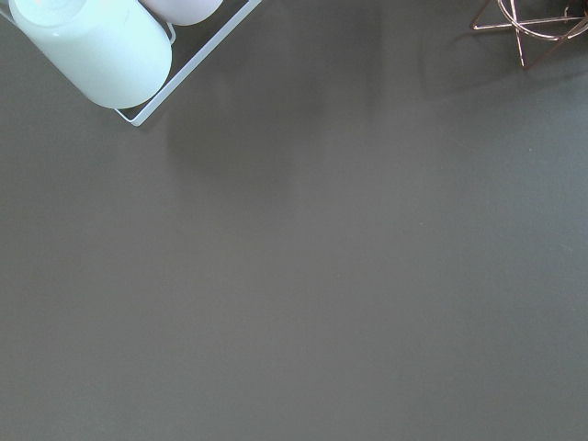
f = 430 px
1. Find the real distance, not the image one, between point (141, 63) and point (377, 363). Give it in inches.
11.7 inches
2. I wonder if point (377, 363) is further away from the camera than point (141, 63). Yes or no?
Yes
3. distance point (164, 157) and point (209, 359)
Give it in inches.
7.3 inches
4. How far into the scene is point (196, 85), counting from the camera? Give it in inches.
15.5 inches
